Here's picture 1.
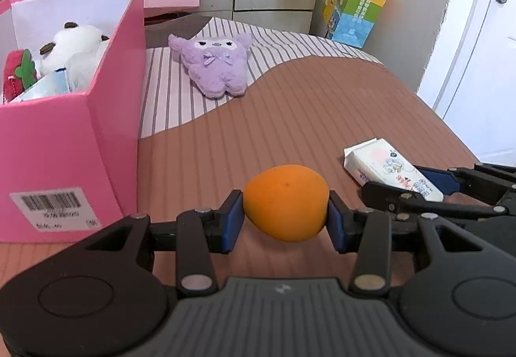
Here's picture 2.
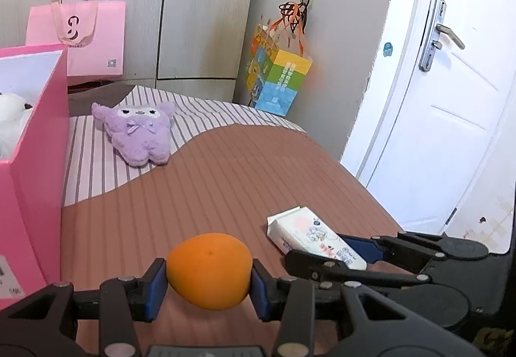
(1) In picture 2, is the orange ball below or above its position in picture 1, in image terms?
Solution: Below
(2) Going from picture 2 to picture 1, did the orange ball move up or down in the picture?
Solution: Up
